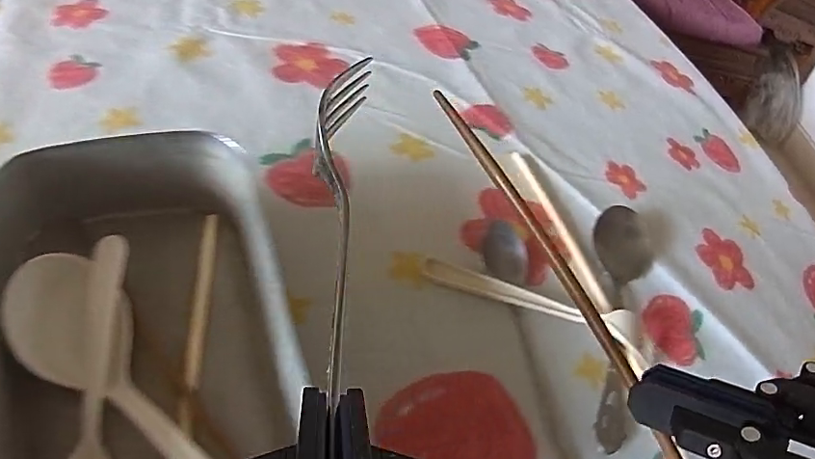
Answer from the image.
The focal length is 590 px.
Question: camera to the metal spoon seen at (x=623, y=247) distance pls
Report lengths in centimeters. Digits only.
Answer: 33.3

